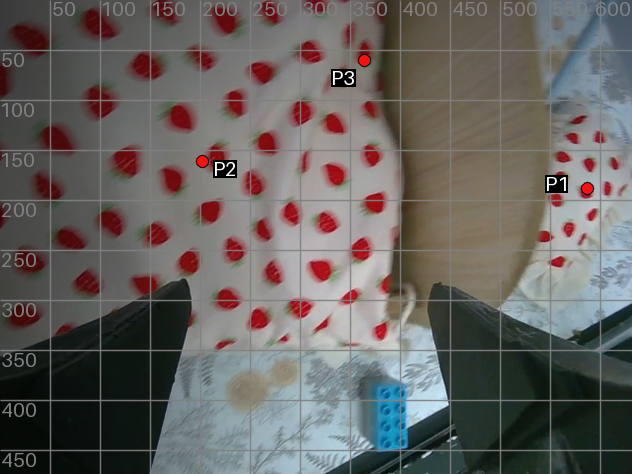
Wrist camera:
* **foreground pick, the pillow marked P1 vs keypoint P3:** Keypoint P3.
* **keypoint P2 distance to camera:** 257 millimetres.
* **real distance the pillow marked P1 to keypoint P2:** 442 millimetres.
